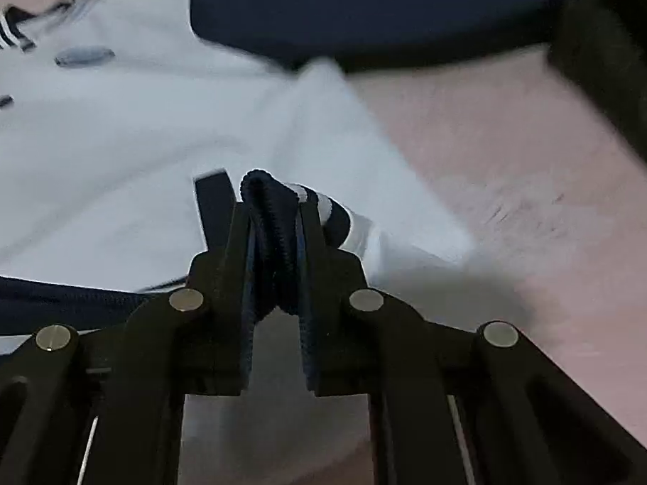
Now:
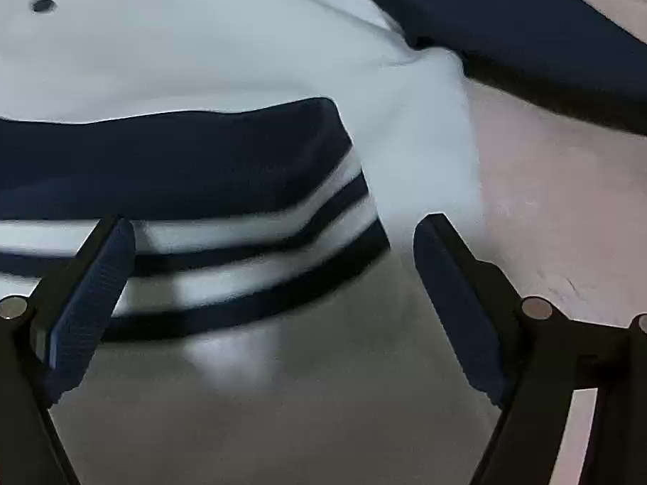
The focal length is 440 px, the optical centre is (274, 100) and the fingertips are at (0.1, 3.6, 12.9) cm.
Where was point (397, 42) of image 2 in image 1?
[278, 73]
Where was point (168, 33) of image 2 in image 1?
[84, 146]
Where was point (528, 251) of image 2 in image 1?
[461, 174]
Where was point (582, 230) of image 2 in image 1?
[499, 138]
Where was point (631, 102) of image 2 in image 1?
[494, 28]
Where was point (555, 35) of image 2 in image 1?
[407, 11]
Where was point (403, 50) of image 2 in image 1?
[285, 76]
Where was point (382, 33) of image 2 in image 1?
[263, 72]
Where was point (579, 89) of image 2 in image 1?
[443, 38]
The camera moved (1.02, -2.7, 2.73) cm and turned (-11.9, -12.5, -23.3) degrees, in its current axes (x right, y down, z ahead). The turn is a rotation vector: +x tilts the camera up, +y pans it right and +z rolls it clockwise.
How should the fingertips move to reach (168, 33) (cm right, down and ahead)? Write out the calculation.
In image 1: (84, 146)
Lens distortion: too large to triangulate
Depth ≈ 27.6 cm
Right of the camera ≈ -6.8 cm
Down from the camera ≈ -4.3 cm
From the fingertips = (right, down, depth) − fingertips = (-6.8, -4.3, 27.6) − (0.1, 3.6, 12.9) = (-6.9, -7.9, 14.7) cm
Between the fingers? no
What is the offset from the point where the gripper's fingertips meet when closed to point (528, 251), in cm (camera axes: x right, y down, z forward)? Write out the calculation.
In image 1: (461, 174)
Lens distortion: too large to triangulate
Depth ≈ 16.2 cm
Right of the camera ≈ 11.2 cm
Down from the camera ≈ 6.7 cm
From the fingertips = (right, down, depth) − fingertips = (11.2, 6.7, 16.2) − (0.1, 3.6, 12.9) = (11.1, 3.1, 3.3) cm
Between the fingers? no
